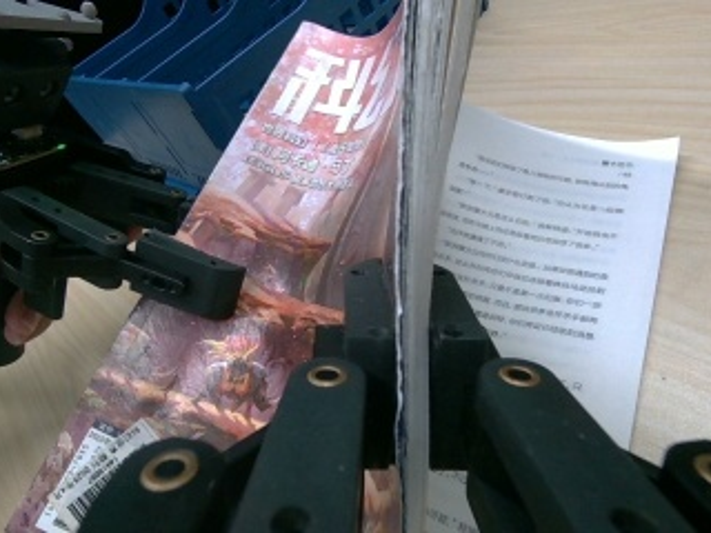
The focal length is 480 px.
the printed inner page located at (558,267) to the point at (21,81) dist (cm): 22
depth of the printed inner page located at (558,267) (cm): 20
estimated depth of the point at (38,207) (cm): 17
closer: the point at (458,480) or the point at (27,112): point at (458,480)
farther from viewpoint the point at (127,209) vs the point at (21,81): point at (127,209)
